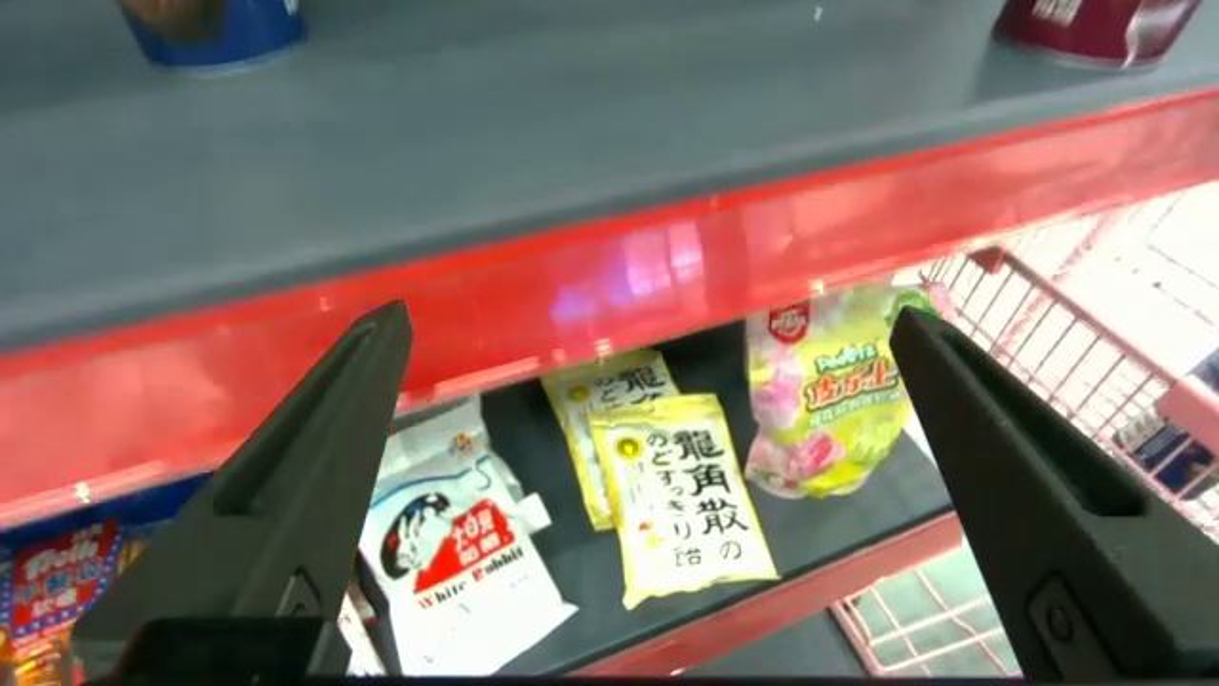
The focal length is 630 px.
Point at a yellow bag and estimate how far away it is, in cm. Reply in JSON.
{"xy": [692, 540], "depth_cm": 52.3}
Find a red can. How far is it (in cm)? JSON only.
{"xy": [1119, 35], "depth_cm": 23.9}
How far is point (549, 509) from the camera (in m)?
0.563
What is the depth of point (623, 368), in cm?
65.4
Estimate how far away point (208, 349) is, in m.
0.155
